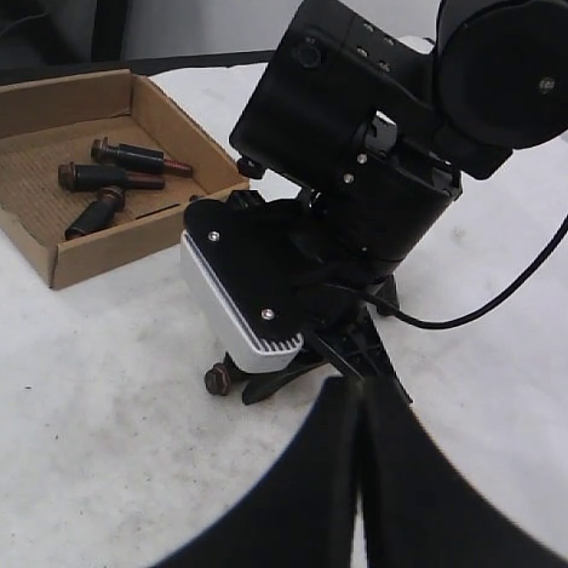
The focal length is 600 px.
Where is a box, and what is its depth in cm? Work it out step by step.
Location: (23, 128)
Endpoints: (27, 84), (161, 248)
Size in pixels = sqrt((161 - 27)^2 + (248 - 84)^2) = 212 px
True size: about 16.0 cm
Depth = focal length * true size / size in pixels = 600 * 16.0 / 212 = 45.3 cm
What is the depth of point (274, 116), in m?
0.244
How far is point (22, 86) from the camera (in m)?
0.437
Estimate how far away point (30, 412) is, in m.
0.318
